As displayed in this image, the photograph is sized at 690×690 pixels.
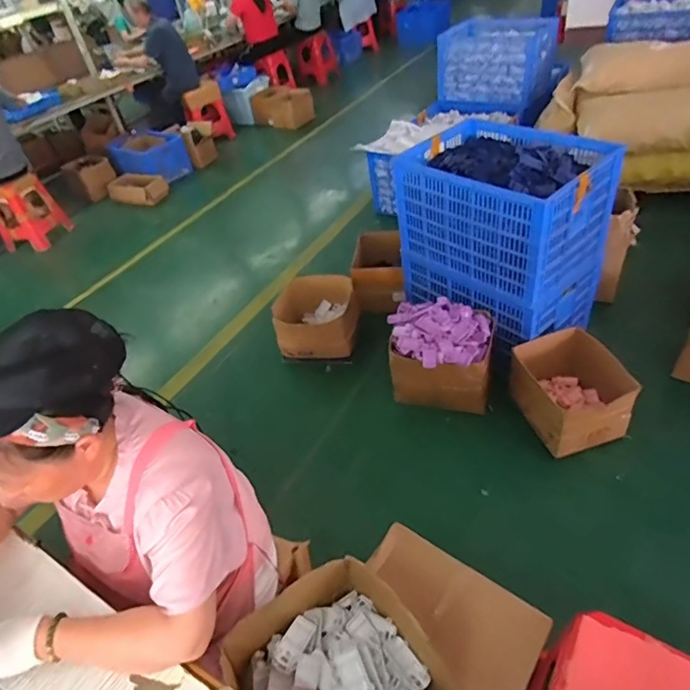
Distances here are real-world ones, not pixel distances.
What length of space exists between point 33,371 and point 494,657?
975mm

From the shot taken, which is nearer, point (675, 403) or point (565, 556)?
point (565, 556)

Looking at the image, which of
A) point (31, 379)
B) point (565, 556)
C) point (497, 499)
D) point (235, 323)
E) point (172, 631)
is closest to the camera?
point (31, 379)

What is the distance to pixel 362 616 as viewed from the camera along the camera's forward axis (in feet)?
3.17

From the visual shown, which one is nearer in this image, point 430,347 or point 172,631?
point 172,631

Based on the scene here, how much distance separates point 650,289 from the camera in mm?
2007

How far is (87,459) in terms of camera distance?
0.73m

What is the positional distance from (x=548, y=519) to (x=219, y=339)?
1499mm

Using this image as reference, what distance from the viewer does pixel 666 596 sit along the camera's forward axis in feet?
4.05

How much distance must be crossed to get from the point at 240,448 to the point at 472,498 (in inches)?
32.66

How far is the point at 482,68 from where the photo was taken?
2.50m

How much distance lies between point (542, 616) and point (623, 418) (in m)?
0.73

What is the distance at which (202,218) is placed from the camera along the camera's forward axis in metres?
2.76

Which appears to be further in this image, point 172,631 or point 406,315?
point 406,315

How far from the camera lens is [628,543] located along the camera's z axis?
4.350 ft

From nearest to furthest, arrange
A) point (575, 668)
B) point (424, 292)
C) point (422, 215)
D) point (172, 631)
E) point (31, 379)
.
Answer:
point (31, 379)
point (172, 631)
point (575, 668)
point (422, 215)
point (424, 292)

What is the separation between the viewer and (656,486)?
1444 millimetres

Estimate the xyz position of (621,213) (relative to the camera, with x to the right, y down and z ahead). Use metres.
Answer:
(1.004, -0.477, 1.795)

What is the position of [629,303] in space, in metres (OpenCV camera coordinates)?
(1.142, -0.166, 1.984)

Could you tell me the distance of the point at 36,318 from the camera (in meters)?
0.66

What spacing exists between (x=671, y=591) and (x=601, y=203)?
1.09m

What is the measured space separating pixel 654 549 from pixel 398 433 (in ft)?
2.56

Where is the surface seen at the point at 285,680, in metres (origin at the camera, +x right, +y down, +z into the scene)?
(-0.108, 0.608, 0.894)
